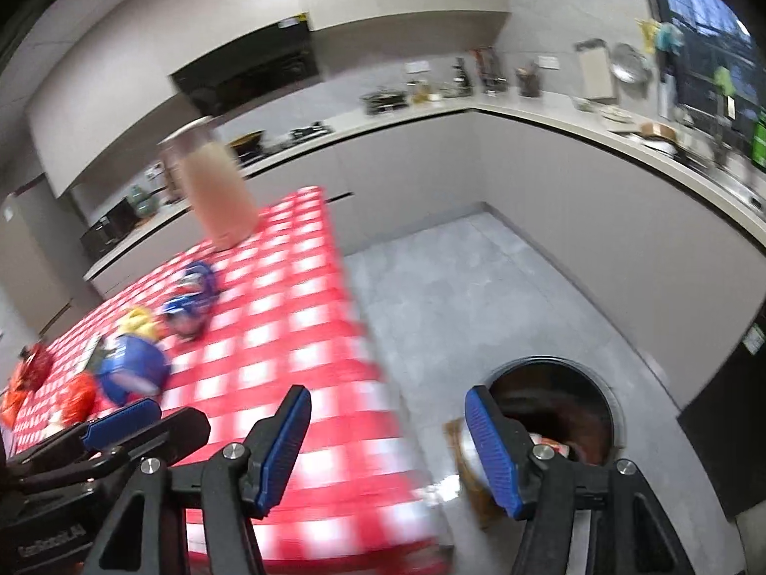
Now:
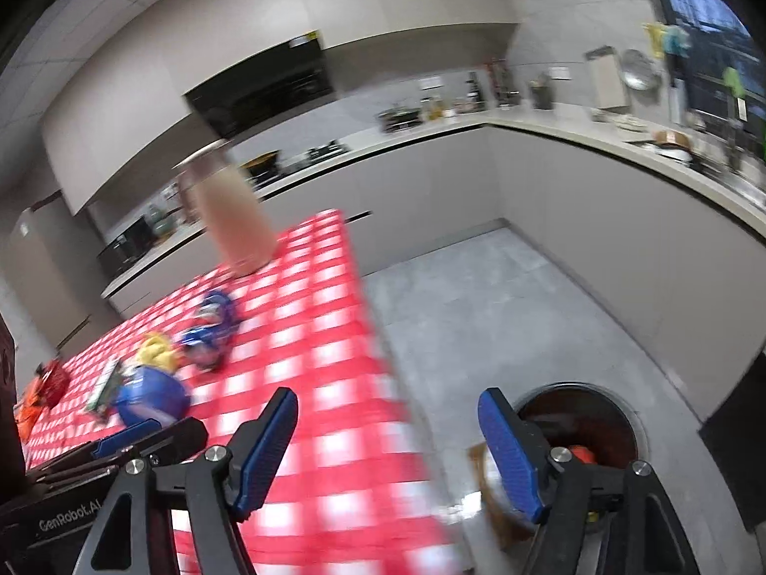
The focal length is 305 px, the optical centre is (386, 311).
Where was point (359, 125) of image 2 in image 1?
[344, 107]
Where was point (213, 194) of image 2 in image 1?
[197, 170]
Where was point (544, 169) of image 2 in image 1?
[527, 155]
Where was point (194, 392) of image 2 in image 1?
[175, 361]
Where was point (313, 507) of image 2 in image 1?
hidden
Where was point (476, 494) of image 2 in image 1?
[455, 476]
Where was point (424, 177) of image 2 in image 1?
[407, 160]
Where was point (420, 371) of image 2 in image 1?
[399, 350]
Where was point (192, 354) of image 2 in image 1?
[173, 323]
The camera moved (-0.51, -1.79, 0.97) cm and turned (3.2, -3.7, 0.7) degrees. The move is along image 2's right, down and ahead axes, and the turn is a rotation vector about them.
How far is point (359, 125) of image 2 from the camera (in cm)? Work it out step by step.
Same point in image 1: (344, 107)
Lens distortion: too large to triangulate
Depth ~ 191.0 cm
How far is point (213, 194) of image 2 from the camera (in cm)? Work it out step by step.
Same point in image 1: (197, 170)
Lens distortion: too large to triangulate
Depth ~ 44.4 cm
